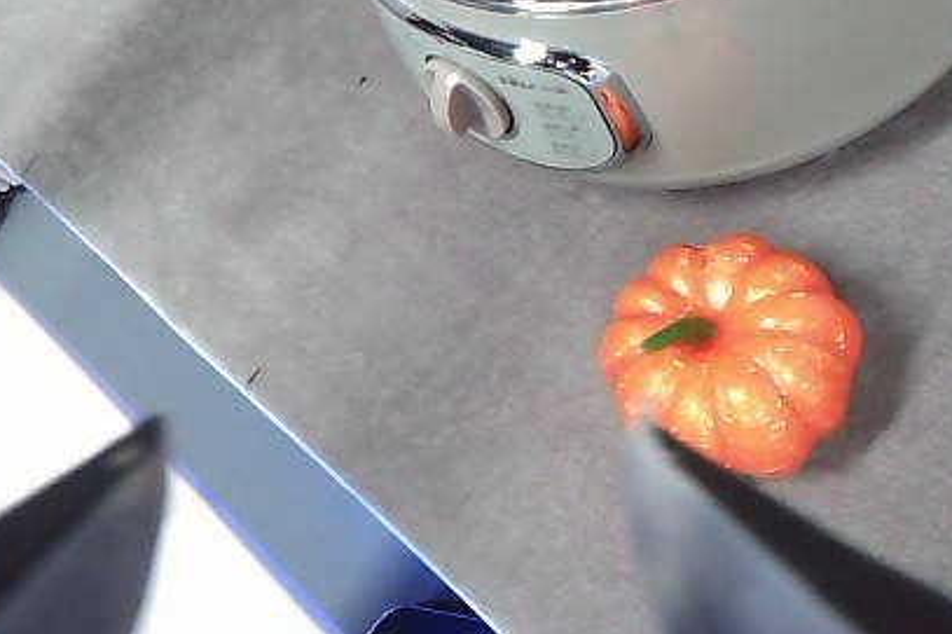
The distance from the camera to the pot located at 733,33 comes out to 317 millimeters.
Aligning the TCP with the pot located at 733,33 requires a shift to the right.
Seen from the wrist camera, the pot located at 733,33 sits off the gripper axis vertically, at 15 millimeters up.
